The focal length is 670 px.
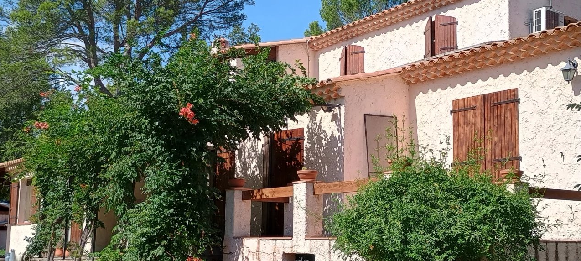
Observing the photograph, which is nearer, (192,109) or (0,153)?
(192,109)

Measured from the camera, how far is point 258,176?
13.9m

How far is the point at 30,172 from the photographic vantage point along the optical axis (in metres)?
16.7

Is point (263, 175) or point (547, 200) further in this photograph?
point (263, 175)

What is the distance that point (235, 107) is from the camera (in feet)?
38.4

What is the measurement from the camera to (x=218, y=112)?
11.3 m

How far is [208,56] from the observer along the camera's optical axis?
11.8 metres

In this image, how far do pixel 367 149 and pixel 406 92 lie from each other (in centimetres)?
189

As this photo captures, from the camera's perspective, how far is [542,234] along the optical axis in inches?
345

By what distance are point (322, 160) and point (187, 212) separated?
295cm

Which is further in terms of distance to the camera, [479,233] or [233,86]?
[233,86]

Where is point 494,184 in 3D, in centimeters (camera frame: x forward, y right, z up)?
(847, 258, -68)

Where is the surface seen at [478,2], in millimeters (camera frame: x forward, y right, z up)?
(14977, 4204, 2875)

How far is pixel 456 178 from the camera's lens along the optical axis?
27.8 ft

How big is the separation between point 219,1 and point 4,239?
1952 centimetres

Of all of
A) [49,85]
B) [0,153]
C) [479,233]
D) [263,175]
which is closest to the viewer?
[479,233]

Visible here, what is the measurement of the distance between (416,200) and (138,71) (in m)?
5.42

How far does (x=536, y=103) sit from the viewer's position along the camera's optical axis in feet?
37.6

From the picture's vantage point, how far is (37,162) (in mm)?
14708

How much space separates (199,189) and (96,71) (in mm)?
2866

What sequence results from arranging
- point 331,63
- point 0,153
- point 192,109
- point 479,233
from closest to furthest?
point 479,233
point 192,109
point 331,63
point 0,153

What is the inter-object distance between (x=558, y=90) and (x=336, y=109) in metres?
3.96

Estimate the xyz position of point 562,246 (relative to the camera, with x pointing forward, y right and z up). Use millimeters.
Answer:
(9680, 3959, -1686)
